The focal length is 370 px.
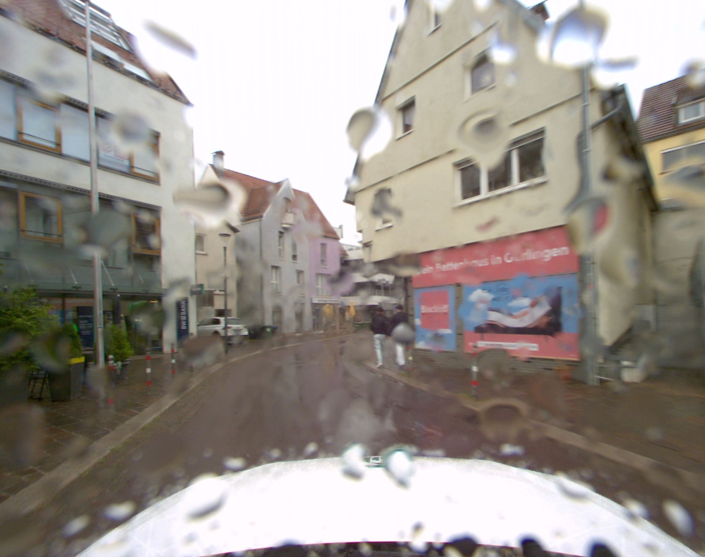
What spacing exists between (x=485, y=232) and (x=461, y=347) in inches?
119

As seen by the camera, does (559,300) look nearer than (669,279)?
Yes

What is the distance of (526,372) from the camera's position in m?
8.25

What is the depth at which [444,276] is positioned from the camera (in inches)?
407

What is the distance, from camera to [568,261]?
7684 mm

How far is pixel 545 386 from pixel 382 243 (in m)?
6.68

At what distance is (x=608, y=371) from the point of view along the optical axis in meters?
7.09

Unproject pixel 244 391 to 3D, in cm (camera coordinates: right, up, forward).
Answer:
(-222, -233, 768)

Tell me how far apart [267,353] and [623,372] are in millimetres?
13434

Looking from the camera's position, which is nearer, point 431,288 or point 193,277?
point 431,288

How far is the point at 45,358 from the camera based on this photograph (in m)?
6.13

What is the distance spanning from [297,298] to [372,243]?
20.5 m

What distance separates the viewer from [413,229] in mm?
11213

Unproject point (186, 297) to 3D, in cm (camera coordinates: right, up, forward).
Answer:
(-724, -87, 1691)

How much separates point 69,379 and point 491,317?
8907 mm

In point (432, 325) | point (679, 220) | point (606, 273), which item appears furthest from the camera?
point (679, 220)

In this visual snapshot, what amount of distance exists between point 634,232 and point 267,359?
12.5 meters

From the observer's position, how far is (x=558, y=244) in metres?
7.87

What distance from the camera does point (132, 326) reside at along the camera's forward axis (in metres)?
17.6

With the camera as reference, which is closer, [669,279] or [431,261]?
[431,261]

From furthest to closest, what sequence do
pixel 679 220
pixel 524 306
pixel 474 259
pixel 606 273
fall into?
pixel 679 220 > pixel 474 259 > pixel 524 306 > pixel 606 273

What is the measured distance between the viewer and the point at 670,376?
24.4ft

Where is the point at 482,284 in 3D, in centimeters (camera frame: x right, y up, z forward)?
(337, -16, 937)
